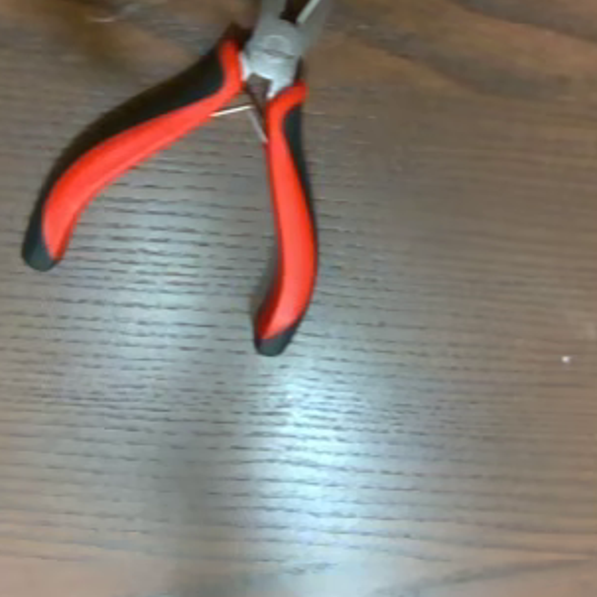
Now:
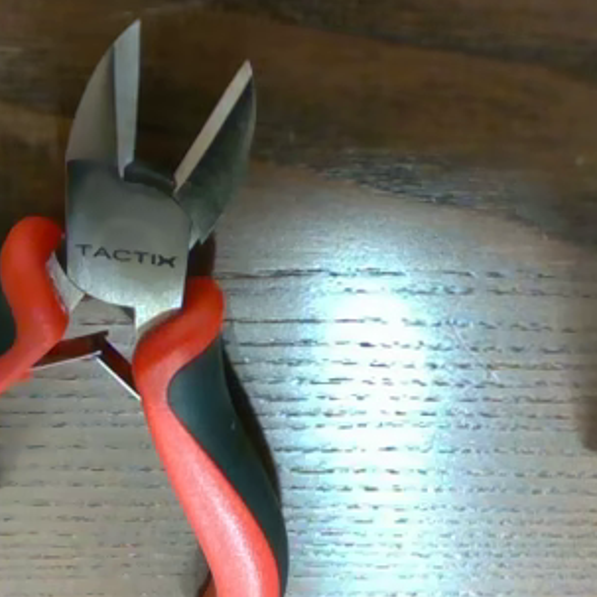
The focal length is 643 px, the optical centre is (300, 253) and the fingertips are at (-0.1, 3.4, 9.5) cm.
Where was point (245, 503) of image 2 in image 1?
[303, 204]
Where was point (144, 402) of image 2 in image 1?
[266, 134]
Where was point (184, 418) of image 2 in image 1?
[284, 137]
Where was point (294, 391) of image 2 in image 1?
[327, 161]
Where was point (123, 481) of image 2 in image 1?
[231, 216]
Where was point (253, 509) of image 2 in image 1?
[306, 211]
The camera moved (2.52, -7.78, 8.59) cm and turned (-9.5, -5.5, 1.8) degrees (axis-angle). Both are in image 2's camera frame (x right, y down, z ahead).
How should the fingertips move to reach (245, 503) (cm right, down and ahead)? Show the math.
Same point in image 1: (303, 204)
Lens distortion: small
Corrected for the turn = (303, 204) rotated by (9.5, 5.5, -1.8) degrees = (363, 93)
Disparity in y = 93 - 503 = -410 px
Pixels from centre = 93 - 253 = -160 px
Depth = (focal length × move down - pixels from centre × move ahead) / disparity = (643 × (-7.78) - (-160) × 8.59) / (-410) = (-5002.54 - (-1374.4)) / (-410) = -3628.14 / (-410) = 8.8 cm
Right of the camera = (x - centre x) × depth / focal length = (245 - 300) × 8.8 / 643 = -0.8 cm
Down from the camera = (y - centre y) × depth / focal length = (503 - 253) × 8.8 / 643 = 3.4 cm
Offset = (right, down, depth) - fingertips = (-0.8, 3.4, 8.8) - (-0.1, 3.4, 9.5) = (-0.7, 0.0, -0.7) cm
Would the fingertips close on that exact spot? yes
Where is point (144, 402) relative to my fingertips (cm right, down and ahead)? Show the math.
Same point in image 1: (266, 134)
Lens distortion: small
Corrected for the turn = (266, 134) rotated by (9.5, 5.5, -1.8) degrees = (322, 19)
Disparity in y = 19 - 402 = -383 px
Pixels from centre = 19 - 253 = -234 px
Depth = (focal length × move down - pixels from centre × move ahead) / disparity = (643 × (-7.78) - (-234) × 8.59) / (-383) = (-5002.54 - (-2010.06)) / (-383) = -2992.48 / (-383) = 7.8 cm
Right of the camera = (x - centre x) × depth / focal length = (144 - 300) × 7.8 / 643 = -1.9 cm
Down from the camera = (y - centre y) × depth / focal length = (402 - 253) × 7.8 / 643 = 1.8 cm
Offset = (right, down, depth) - fingertips = (-1.9, 1.8, 7.8) - (-0.1, 3.4, 9.5) = (-1.8, -1.6, -1.7) cm
Would the fingertips close on that exact spot? no
